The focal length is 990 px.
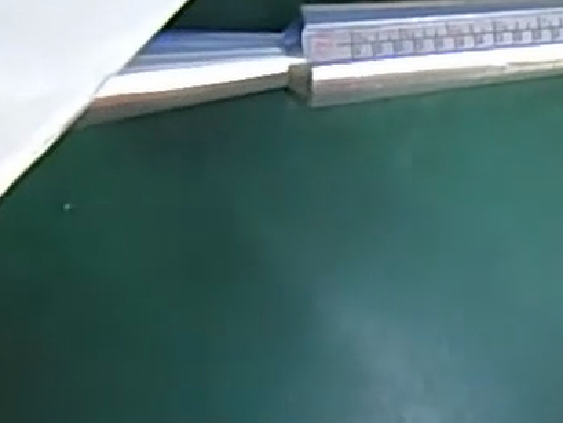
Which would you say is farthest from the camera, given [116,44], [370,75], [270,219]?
[270,219]

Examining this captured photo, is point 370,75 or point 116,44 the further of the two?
point 370,75

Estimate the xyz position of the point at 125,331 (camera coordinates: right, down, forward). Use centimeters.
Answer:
(-3.9, 3.0, 25.3)

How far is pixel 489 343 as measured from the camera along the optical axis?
25.4cm

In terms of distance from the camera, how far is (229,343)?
259mm

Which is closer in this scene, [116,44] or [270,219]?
[116,44]

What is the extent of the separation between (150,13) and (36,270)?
10.4 centimetres

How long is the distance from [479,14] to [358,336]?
88mm

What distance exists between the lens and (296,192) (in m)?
0.258

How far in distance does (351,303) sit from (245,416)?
0.133 feet

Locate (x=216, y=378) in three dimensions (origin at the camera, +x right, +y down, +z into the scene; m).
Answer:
(-0.017, 0.043, 0.258)

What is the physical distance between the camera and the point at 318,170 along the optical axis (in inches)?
10.14

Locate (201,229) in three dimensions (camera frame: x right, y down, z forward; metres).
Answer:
(-0.020, 0.005, 0.257)

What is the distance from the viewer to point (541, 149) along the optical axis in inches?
10.05

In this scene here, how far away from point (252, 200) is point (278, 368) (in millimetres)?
45

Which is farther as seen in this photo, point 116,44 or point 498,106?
point 498,106

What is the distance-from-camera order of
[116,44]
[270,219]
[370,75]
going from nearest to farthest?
[116,44] < [370,75] < [270,219]

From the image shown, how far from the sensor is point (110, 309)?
0.252m

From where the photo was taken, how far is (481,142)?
10.01 inches

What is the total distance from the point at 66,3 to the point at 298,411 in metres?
0.136

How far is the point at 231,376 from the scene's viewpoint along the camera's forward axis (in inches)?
10.18

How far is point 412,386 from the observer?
255mm
